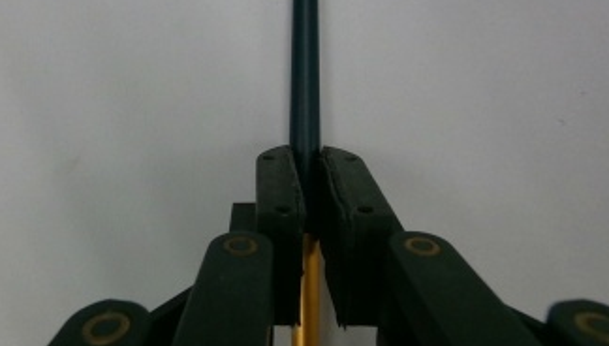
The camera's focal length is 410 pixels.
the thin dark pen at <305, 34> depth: 0.11 metres
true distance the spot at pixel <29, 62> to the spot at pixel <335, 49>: 0.08 metres
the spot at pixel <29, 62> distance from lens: 0.11 metres
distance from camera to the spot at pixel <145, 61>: 0.11 metres
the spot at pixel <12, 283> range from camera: 0.11 metres
